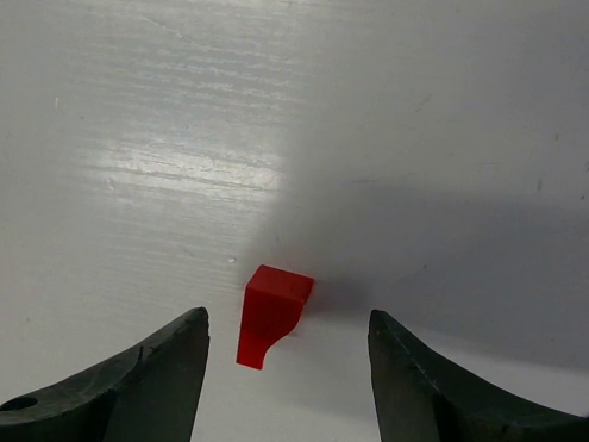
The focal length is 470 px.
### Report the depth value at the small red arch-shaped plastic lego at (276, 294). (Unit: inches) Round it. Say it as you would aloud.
six inches

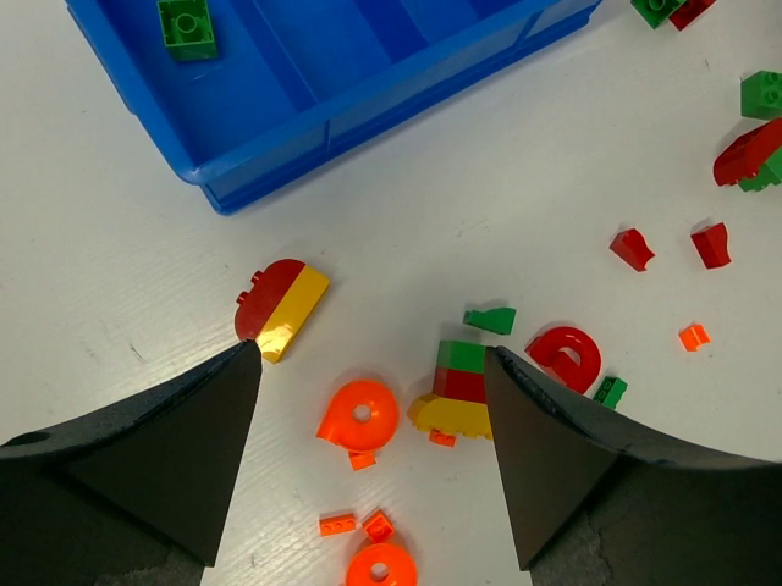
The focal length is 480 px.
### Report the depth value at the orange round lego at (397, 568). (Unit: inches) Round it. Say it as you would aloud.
twelve inches

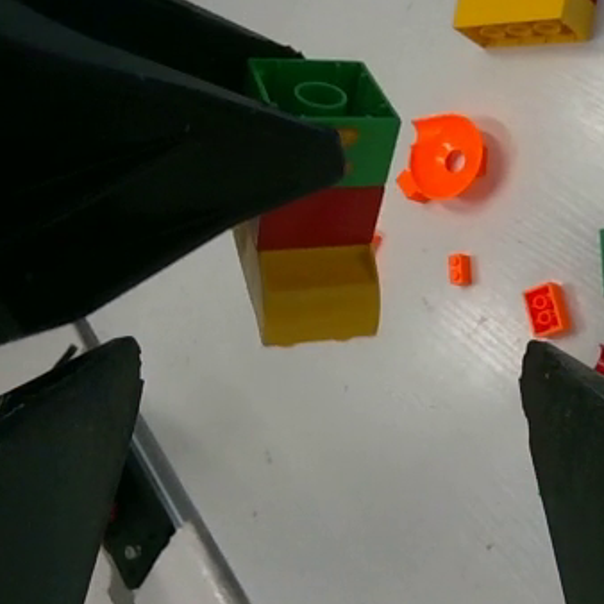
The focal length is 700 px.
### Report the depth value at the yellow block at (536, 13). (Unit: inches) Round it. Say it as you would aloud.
thirteen inches

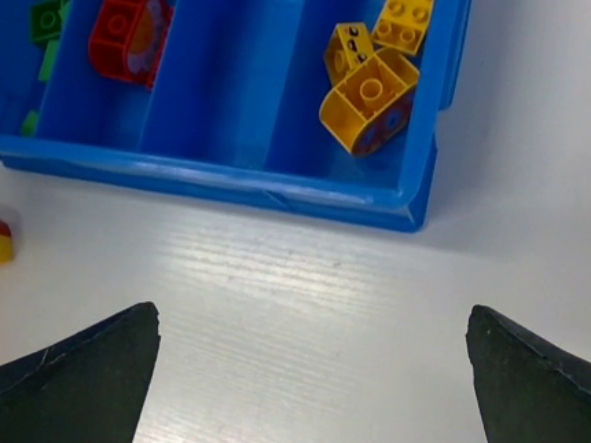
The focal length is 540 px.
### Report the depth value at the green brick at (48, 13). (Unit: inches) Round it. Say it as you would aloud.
sixteen inches

